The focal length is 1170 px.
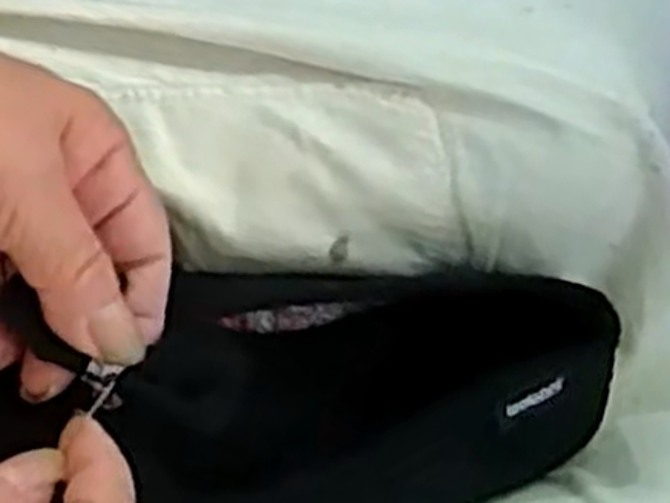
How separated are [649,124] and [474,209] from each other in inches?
2.57

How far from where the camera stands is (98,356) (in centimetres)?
31.5

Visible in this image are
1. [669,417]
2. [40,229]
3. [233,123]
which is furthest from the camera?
[669,417]

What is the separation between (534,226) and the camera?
15.91 inches

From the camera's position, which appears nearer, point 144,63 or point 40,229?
point 40,229

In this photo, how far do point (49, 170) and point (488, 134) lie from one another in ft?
0.501

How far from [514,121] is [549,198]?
3.0 cm

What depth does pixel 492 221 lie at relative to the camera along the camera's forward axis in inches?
15.79

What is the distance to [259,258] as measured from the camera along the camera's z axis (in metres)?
0.381

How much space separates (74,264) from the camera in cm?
30.4

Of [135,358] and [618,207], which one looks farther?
[618,207]

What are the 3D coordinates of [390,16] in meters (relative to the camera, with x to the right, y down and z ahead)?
(0.019, -0.080, 0.398)

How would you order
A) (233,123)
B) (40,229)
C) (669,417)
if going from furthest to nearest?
(669,417), (233,123), (40,229)

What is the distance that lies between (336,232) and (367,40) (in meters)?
0.064

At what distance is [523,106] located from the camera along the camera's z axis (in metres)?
0.387

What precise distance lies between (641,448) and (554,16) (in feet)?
0.524

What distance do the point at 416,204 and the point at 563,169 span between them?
0.051 metres

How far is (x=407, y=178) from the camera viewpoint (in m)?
0.387

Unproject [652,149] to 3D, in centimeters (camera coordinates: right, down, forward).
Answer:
(10.7, -3.5, 40.3)

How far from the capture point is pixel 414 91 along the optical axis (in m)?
0.384

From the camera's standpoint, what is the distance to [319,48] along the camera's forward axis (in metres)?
0.384

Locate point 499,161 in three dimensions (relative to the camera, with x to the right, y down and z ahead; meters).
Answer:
(0.054, -0.030, 0.391)

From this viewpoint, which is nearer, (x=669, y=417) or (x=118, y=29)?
(x=118, y=29)
